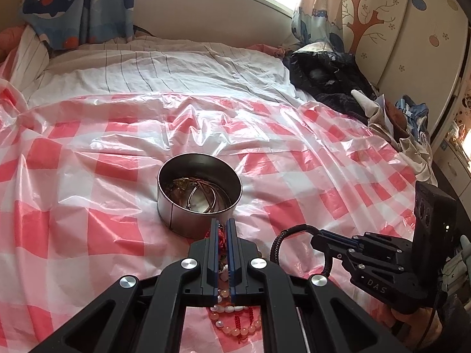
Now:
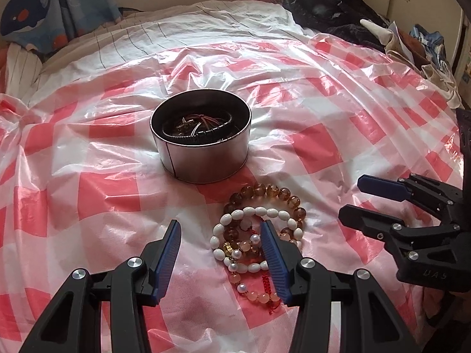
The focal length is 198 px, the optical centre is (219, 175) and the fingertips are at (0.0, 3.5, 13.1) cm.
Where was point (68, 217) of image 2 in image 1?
[74, 248]
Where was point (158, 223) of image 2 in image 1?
[156, 268]
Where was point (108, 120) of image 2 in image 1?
[112, 159]
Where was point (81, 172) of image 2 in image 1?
[89, 208]
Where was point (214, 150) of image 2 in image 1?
[208, 216]
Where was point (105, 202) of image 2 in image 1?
[114, 244]
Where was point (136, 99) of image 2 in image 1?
[140, 142]
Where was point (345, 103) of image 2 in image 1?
[319, 179]
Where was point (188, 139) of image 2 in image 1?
[187, 202]
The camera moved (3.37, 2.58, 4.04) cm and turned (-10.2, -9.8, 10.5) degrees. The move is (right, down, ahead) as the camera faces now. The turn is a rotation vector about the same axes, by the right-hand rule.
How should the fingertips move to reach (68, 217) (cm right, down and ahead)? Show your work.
Same point in image 1: (74, 248)
Lens distortion: too large to triangulate
Depth by eye ≈ 13.1 cm
Right of the camera ≈ -13.1 cm
Down from the camera ≈ 3.7 cm
From the fingertips = (right, down, depth) − fingertips = (-13.1, 3.7, 13.1) − (0.0, 3.5, 13.1) = (-13.1, 0.2, 0.0) cm
Between the fingers? no
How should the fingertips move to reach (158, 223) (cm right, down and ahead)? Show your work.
Same point in image 1: (156, 268)
Lens distortion: significant, but it mostly cancels in the depth
Corrected for the turn = (156, 268) rotated by (10.2, 9.8, -10.5) degrees = (207, 232)
Parallax in x = 207 − 158 = 49 px
Pixels from centre = 207 − 219 = -12 px
Depth = (focal length × move right − pixels from centre × move ahead) / parallax = (198 × 3.37 − (-12) × 4.04) / 49 = (667.26 − (-48.48)) / 49 = 715.74 / 49 = 14.6 cm
Right of the camera ≈ -4.7 cm
Down from the camera ≈ 3.8 cm
From the fingertips = (right, down, depth) − fingertips = (-4.7, 3.8, 14.6) − (0.0, 3.5, 13.1) = (-4.7, 0.3, 1.5) cm
Between the fingers? maybe
